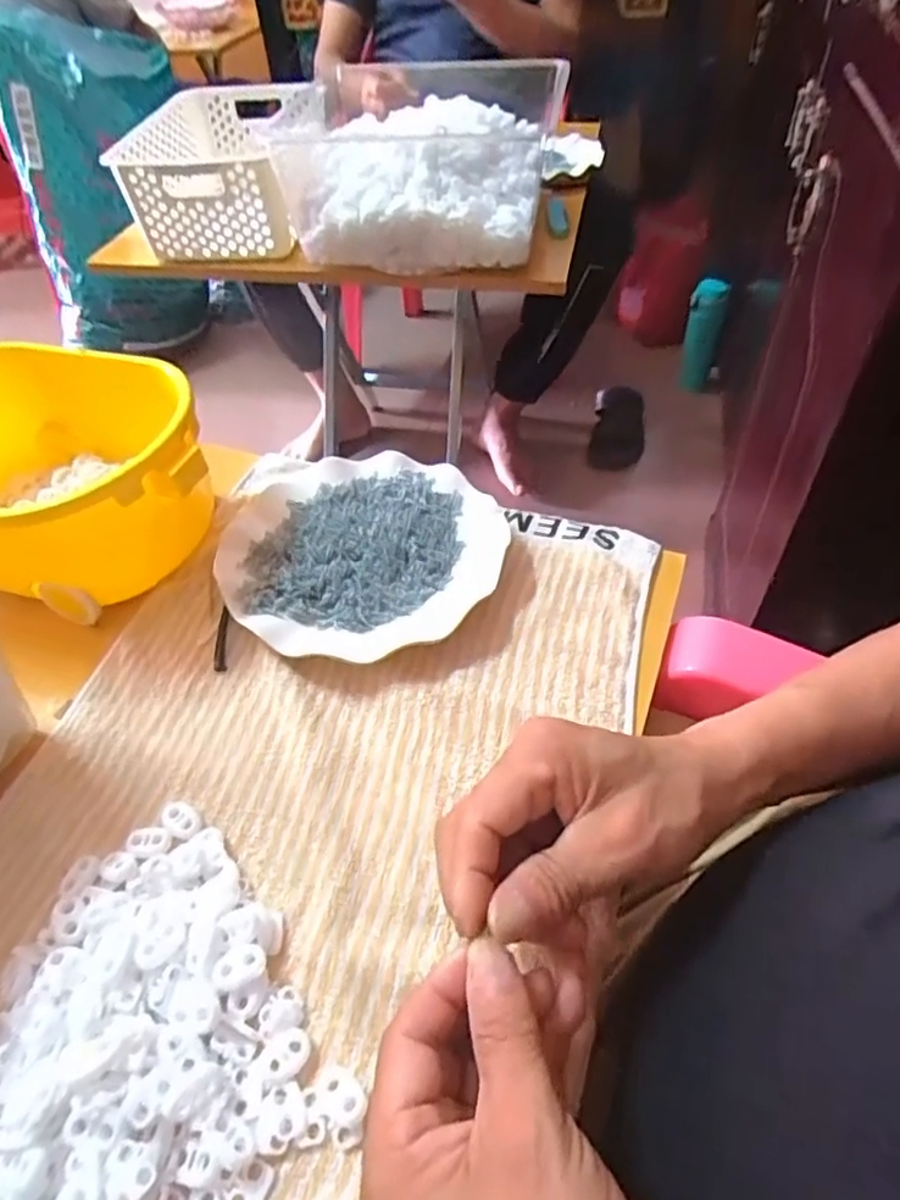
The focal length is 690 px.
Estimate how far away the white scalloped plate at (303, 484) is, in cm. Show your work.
Opposite edges: (215, 554), (505, 554)
Real size ≈ 20.0 cm
Size in pixels = 505 − 215 = 290 px
Distance = focal length × real size / size in pixels = 690 × 20.0 / 290 = 47.6 cm
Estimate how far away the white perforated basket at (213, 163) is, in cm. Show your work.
Opposite edges: (300, 85), (157, 257)
Real size ≈ 28.8 cm
Size in pixels = √((300 − 157)² + (257 − 85)²) = 224 px
Distance = focal length × real size / size in pixels = 690 × 28.8 / 224 = 88.7 cm
